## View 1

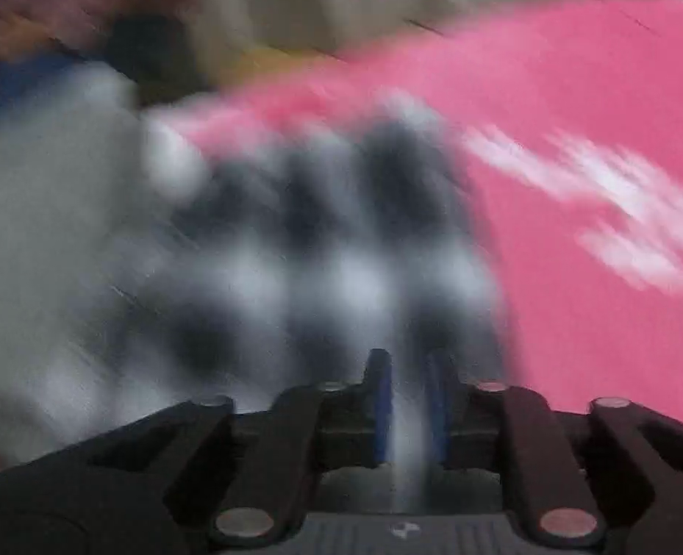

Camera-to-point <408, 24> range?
about 50.6 inches

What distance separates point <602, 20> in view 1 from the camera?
about 13.6 inches

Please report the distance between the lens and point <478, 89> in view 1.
about 13.1 inches

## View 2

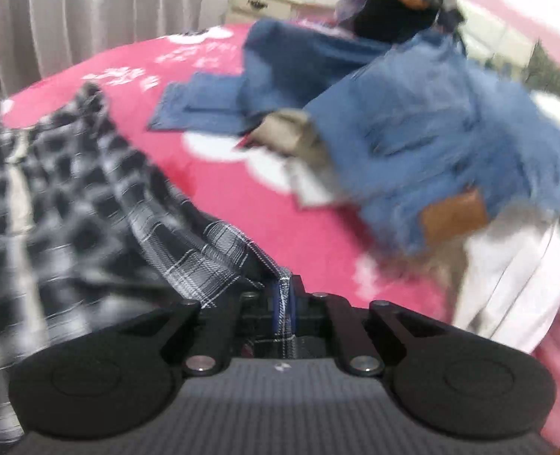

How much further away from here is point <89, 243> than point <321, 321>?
about 4.1 inches

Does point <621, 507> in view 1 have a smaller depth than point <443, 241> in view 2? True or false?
true

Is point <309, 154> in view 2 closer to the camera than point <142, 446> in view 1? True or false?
false

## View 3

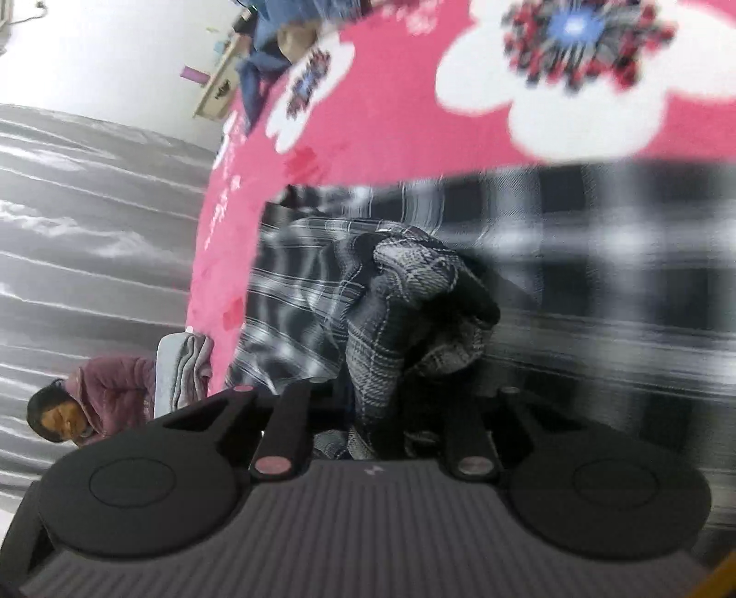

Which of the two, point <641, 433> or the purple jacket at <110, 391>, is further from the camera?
the purple jacket at <110, 391>

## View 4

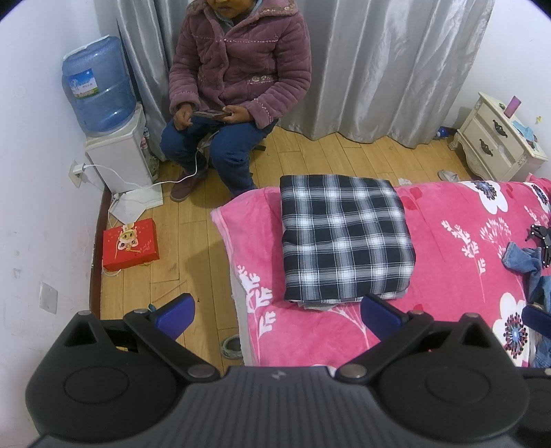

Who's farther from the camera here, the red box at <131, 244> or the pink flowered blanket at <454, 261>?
the red box

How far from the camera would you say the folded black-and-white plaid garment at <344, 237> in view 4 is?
about 17.9 inches

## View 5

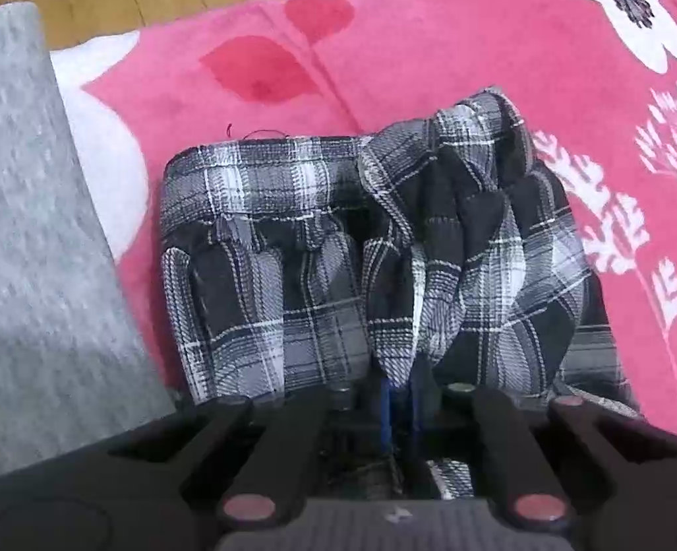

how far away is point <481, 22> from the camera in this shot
about 11.3 inches

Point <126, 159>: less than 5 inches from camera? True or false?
false

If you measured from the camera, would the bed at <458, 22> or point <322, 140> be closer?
point <322, 140>

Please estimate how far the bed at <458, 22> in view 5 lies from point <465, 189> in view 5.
about 7.2 inches

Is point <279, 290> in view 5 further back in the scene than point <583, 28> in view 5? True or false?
false

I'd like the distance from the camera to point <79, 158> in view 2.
about 10.6 inches

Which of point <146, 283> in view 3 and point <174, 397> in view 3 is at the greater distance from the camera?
point <146, 283> in view 3

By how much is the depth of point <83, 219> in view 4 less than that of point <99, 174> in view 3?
13.4 inches

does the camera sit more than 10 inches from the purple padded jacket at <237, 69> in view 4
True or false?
true

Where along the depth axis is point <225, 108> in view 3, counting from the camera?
about 57.0 inches

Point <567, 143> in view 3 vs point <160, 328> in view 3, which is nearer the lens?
point <567, 143> in view 3

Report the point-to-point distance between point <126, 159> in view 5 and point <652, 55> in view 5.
about 18.0 inches

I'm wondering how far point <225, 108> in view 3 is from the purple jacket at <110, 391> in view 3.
about 54.3 inches

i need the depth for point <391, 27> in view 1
about 50.1 inches

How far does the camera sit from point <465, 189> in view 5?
about 6.2 inches

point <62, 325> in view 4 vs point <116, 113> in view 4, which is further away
point <116, 113> in view 4

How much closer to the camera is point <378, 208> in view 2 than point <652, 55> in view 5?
4.4 inches

